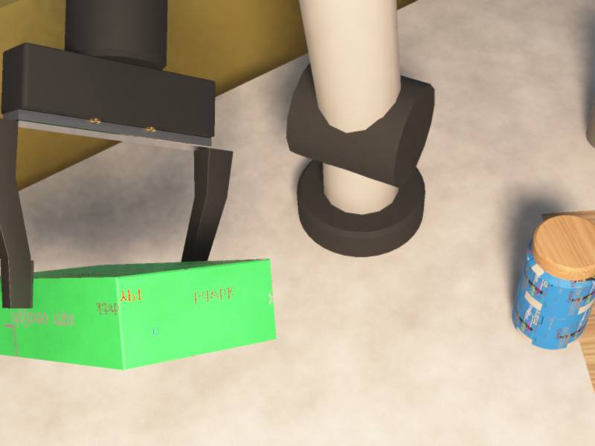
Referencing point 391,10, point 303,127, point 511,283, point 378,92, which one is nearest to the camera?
point 391,10

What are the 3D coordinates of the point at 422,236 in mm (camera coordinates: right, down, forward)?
(116, 13, 837)

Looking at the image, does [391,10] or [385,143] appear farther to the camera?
[385,143]

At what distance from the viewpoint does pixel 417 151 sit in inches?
30.73

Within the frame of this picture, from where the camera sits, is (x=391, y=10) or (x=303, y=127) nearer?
(x=391, y=10)

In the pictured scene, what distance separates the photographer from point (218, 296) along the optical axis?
1.391 feet

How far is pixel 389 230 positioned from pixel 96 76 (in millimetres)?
393

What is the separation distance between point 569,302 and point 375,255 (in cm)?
19.0

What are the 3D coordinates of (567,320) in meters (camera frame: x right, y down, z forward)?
(0.213, 0.077, 0.713)

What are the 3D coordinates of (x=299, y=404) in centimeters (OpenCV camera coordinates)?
(0.2, 14.7, 73.1)

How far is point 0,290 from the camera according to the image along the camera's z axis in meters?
0.474

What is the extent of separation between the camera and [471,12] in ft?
3.444

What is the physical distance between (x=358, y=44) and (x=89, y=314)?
1.039 feet

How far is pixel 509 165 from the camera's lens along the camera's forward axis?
0.890 metres

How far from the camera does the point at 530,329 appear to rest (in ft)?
2.422

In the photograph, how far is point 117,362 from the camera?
39.1 cm

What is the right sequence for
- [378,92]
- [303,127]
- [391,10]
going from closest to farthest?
[391,10] < [378,92] < [303,127]

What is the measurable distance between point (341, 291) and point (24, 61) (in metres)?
0.424

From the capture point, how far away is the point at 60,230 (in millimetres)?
863

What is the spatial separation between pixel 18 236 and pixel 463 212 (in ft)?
1.663

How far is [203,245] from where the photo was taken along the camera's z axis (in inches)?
20.29

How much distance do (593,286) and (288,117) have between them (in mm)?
276
